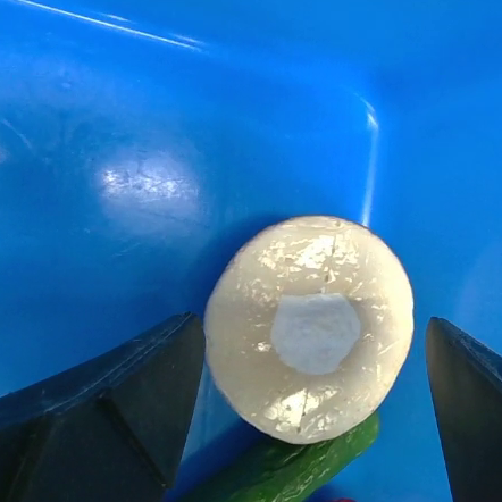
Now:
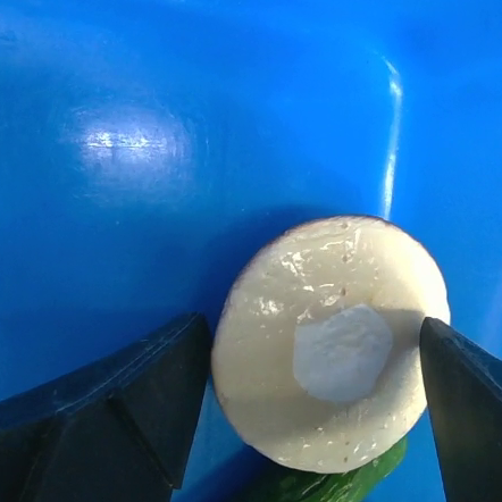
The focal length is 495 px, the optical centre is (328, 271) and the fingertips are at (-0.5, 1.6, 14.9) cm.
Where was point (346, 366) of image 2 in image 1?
[321, 344]
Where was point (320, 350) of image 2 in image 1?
[299, 328]
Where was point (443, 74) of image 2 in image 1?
[409, 110]
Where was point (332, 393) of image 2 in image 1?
[308, 367]
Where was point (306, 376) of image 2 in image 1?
[285, 351]
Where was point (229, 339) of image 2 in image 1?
[222, 312]
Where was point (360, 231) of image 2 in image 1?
[336, 229]
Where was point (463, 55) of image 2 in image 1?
[424, 94]
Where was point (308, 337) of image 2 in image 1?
[288, 314]
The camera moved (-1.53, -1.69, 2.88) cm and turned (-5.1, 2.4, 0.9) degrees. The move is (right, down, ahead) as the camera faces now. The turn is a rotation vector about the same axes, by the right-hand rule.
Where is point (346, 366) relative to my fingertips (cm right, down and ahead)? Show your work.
Same point in image 1: (321, 344)
Lens distortion: small
Corrected for the turn = (321, 344) rotated by (5.1, -2.4, -0.9) degrees = (301, 300)
Disparity in y = 300 - 366 = -66 px
Pixels from centre = 300 - 271 = 29 px
Depth = (focal length * move down - pixels from centre * move ahead) / disparity = (495 * (-1.69) - 29 * 2.88) / (-66) = (-836.55 - 83.52) / (-66) = -920.07 / (-66) = 13.9 cm
Right of the camera = (x - centre x) * depth / focal length = (346 - 328) * 13.9 / 495 = 0.5 cm
Down from the camera = (y - centre y) * depth / focal length = (366 - 271) * 13.9 / 495 = 2.7 cm
Offset = (right, down, depth) - fingertips = (0.5, 2.7, 13.9) - (-0.5, 1.6, 14.9) = (1.0, 1.1, -1.0) cm
Between the fingers? yes
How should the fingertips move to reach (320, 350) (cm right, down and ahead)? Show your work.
Same point in image 1: (299, 328)
Lens distortion: small
Corrected for the turn = (299, 328) rotated by (5.1, -2.4, -0.9) degrees = (279, 284)
Disparity in y = 284 - 350 = -66 px
Pixels from centre = 284 - 271 = 13 px
Depth = (focal length * move down - pixels from centre * move ahead) / disparity = (495 * (-1.69) - 13 * 2.88) / (-66) = (-836.55 - 37.44) / (-66) = -873.99 / (-66) = 13.2 cm
Right of the camera = (x - centre x) * depth / focal length = (320 - 328) * 13.2 / 495 = -0.2 cm
Down from the camera = (y - centre y) * depth / focal length = (350 - 271) * 13.2 / 495 = 2.1 cm
Offset = (right, down, depth) - fingertips = (-0.2, 2.1, 13.2) - (-0.5, 1.6, 14.9) = (0.3, 0.5, -1.7) cm
Between the fingers? maybe
